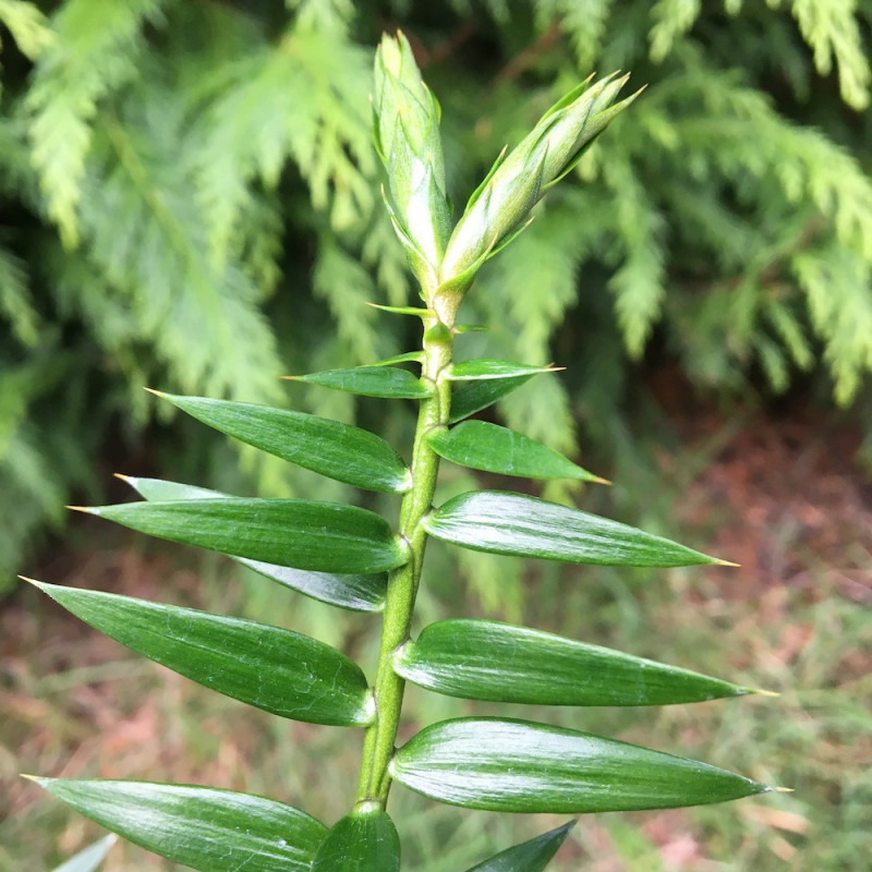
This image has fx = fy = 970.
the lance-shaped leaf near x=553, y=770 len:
4.1cm
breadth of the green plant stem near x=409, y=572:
0.4cm
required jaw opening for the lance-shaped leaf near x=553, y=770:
0.9cm
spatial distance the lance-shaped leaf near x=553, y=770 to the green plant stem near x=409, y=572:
2.7cm
